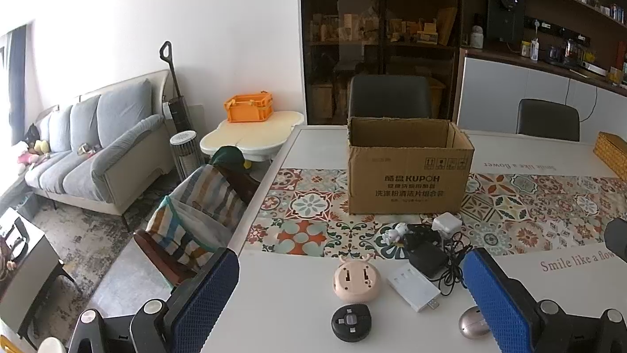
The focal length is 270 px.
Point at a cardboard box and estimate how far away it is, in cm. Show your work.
Pixel: (406, 165)
Edges: (347, 165), (470, 168)
Apparent size = √((470 − 347)² + (168 − 165)²) = 123 px
Physical size ≈ 22.4 cm
Depth = focal length × physical size ÷ apparent size = 270 × 22.4 ÷ 123 = 49.2 cm
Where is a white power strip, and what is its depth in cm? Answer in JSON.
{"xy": [406, 280], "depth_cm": 38.3}
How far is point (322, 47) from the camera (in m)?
1.36
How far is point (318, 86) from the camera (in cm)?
147.8
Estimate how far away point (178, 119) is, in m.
1.62
